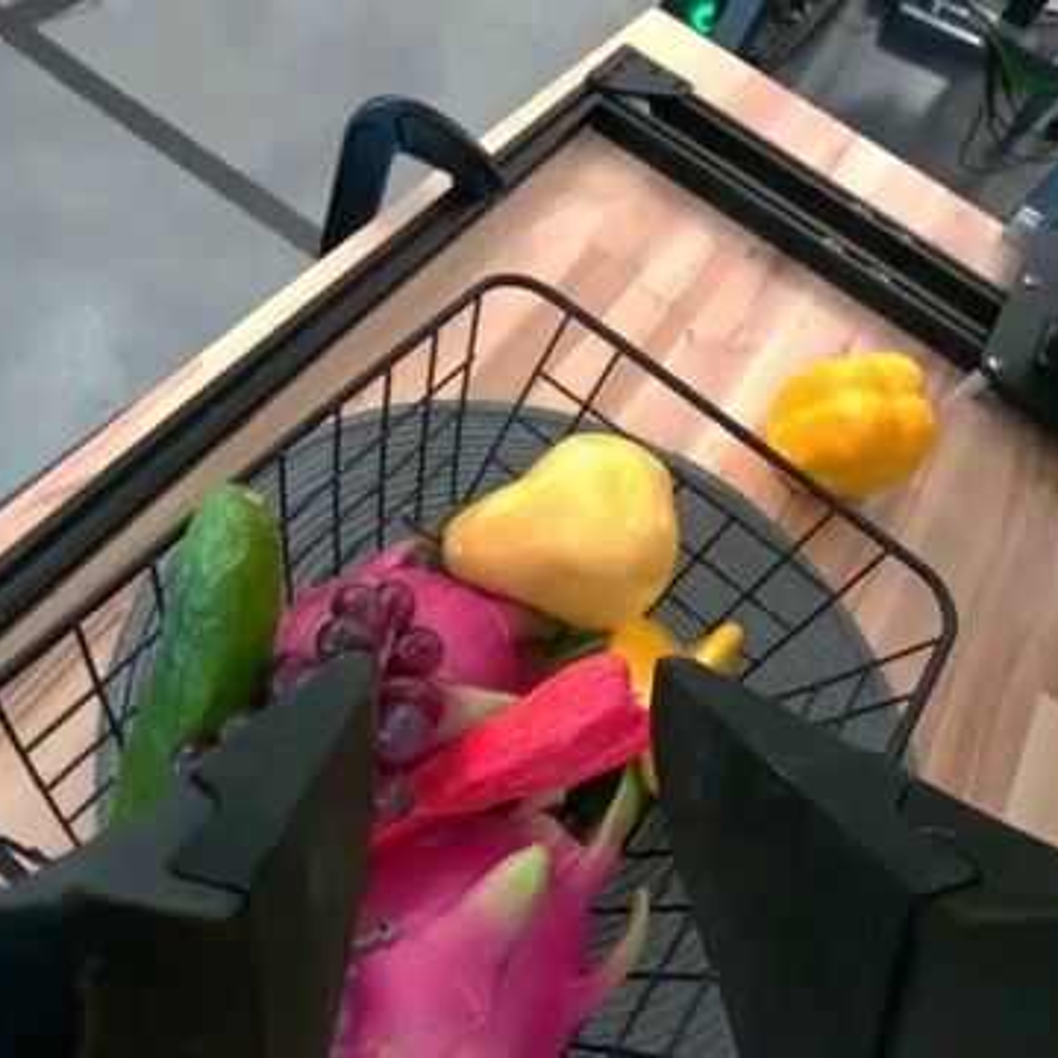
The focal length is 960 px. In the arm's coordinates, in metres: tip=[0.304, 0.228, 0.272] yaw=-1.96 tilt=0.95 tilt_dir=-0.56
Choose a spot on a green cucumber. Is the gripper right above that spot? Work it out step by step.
Green cucumber: at (204, 636)
Spot straight below the gripper: (298, 1014)
Offset right in the image: about -0.047 m
Offset up in the image: about 0.088 m
Image right, in the arm's axes = (cos(yaw), sin(yaw)) = (cos(-1.96), sin(-1.96)) = (-0.379, -0.925)
Image up, in the arm's axes = (-sin(yaw), cos(yaw)) = (0.925, -0.379)
Move = offset right * image right + offset up * image up = -0.047 * (-0.379, -0.925) + 0.088 * (0.925, -0.379) = (0.099, 0.010) m
New position = tip + move = (0.304, 0.228) + (0.099, 0.010) = (0.403, 0.238) m
Length of the move = sqrt(0.099^2 + 0.010^2) = 0.100 m
Lined up (within 0.02 m)? 0.100 >= 0.02, so no
